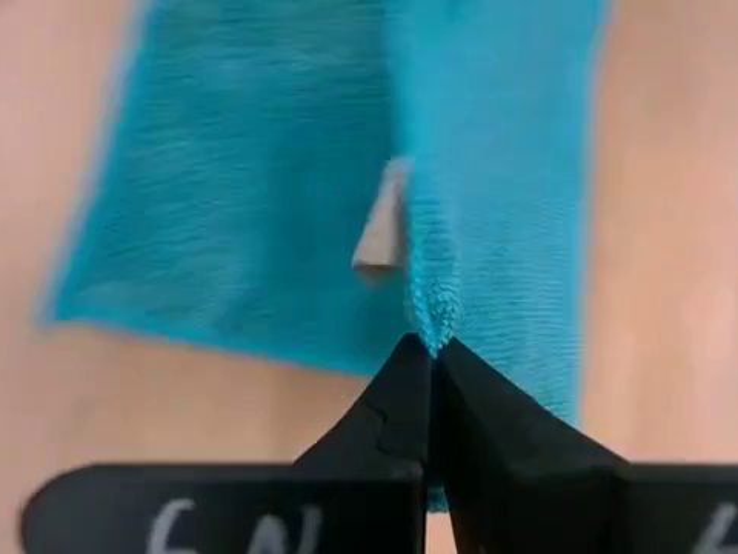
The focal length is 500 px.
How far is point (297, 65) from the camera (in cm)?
17.0
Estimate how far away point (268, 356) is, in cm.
16.3
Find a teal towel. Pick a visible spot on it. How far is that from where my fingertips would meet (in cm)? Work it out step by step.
Where the fingertips would meet: at (438, 364), depth ~ 10.9 cm
Teal towel: at (286, 91), depth ~ 16.9 cm
Ahead = object depth - fingertip depth = 16.9 - 10.9 = 6.0 cm
Right of the fingertips ~ -4.6 cm
Down from the fingertips ~ -8.2 cm
Distance = sqrt(ahead**2 + right**2 + down**2) = sqrt(6.0**2 + (-4.6)**2 + (-8.2)**2) = 11.2 cm
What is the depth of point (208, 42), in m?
0.164
